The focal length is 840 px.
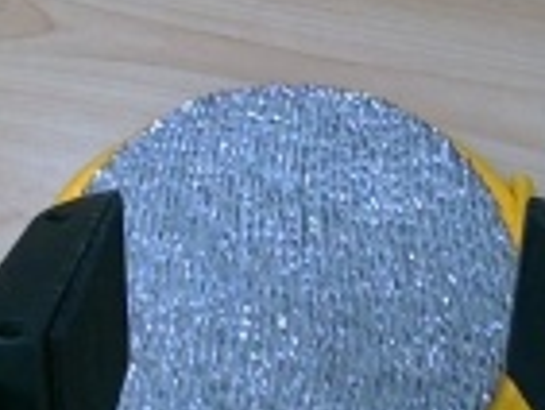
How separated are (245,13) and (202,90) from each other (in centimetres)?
2.9

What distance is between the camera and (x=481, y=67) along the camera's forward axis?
22.8 cm

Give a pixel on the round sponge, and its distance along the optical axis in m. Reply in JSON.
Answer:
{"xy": [311, 330], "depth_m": 0.169}

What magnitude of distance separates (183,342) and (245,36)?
106 millimetres

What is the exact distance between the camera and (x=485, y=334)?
16.4cm

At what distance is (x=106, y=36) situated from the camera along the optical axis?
25.1cm

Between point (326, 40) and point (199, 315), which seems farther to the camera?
point (326, 40)

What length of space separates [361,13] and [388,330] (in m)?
0.109

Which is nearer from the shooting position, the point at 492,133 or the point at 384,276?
the point at 384,276

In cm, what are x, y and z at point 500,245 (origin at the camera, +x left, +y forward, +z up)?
(-4.7, 17.3, -0.8)

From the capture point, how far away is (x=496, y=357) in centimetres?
16.2

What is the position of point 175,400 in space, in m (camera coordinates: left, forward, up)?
(0.019, 0.166, -0.039)

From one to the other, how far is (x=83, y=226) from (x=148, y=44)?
162mm

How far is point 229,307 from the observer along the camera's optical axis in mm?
173

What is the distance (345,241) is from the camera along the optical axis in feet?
0.582

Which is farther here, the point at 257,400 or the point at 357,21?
the point at 357,21

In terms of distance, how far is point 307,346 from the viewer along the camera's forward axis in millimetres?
168

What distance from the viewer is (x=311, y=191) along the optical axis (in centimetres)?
18.4
